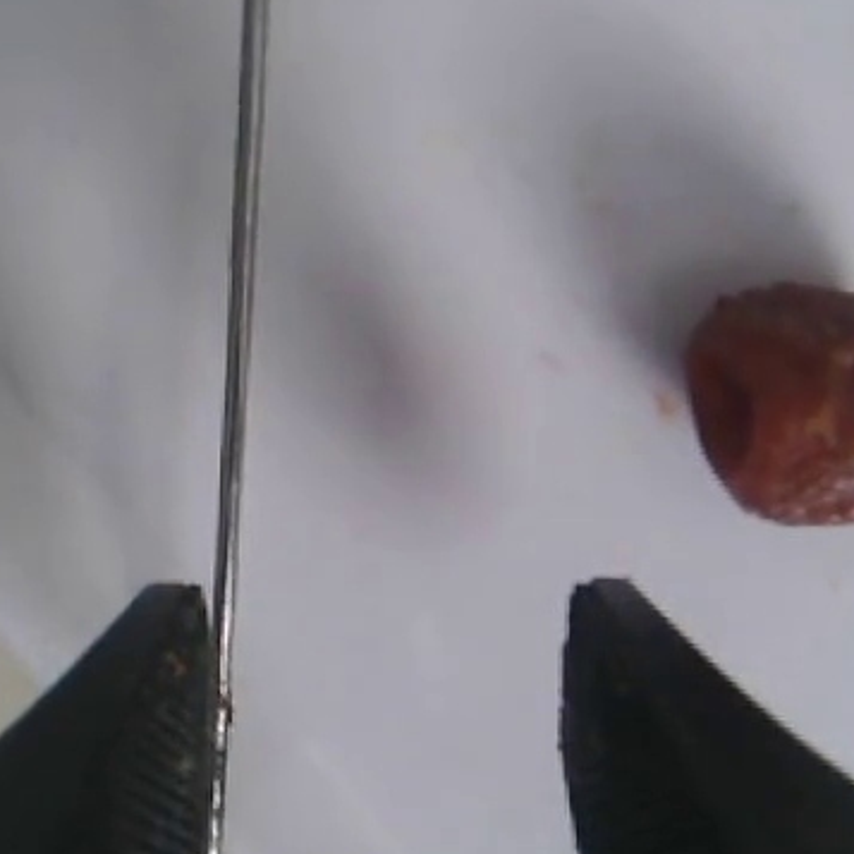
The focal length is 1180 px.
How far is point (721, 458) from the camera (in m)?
0.121
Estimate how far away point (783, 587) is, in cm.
14.0
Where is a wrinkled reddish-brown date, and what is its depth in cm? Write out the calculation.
Location: (831, 410)
Opposite edges: (828, 290), (828, 522)
Size in the image = 522 - 290 = 232 px
True size ≈ 2.3 cm
Depth = focal length × true size / size in the image = 1180 × 2.3 / 232 = 11.7 cm
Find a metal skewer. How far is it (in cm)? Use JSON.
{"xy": [235, 297], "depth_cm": 13.4}
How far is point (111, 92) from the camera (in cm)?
13.0
